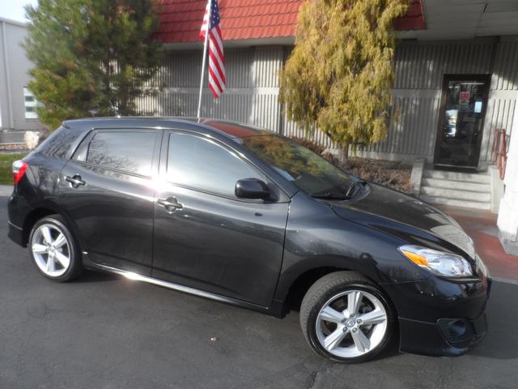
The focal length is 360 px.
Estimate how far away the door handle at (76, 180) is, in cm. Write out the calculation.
Opposite edges: (66, 181), (85, 181)
Physical span ≈ 15.3 cm
Span in pixels = 85 - 66 = 19 px
Depth = focal length × physical span / span in pixels = 360 × 15.3 / 19 = 289.9 cm
